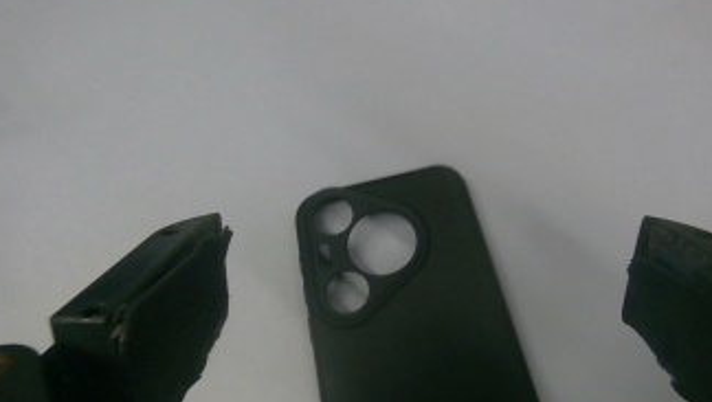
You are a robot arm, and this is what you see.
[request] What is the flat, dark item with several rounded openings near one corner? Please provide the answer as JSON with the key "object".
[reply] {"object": "phone case"}
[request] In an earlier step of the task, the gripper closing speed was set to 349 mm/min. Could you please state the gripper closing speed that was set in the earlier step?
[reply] The gripper closing speed was set to 349 mm/min.
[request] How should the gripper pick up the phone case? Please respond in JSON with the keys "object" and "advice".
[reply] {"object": "phone case", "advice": "Grasp it by its opposite long edges, aligning the jaws with its tilt and closing gently so that the case does not bend."}
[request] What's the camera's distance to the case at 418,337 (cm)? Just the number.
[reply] 17.7
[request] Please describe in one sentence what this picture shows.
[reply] The picture shows a dark phone case with camera cutouts lying on a plain, pale surface between the two dark jaws of a gripper.
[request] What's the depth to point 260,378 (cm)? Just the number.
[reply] 19.0
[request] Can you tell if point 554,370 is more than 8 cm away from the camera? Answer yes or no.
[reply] Yes
